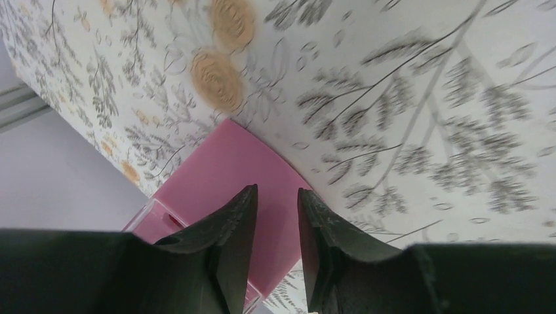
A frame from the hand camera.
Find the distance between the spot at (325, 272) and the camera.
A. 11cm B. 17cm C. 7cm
C
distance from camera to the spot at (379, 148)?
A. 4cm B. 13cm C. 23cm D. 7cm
B
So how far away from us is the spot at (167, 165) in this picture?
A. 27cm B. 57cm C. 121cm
A
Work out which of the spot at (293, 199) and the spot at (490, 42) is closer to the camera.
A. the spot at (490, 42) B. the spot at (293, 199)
A
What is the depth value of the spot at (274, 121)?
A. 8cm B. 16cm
B
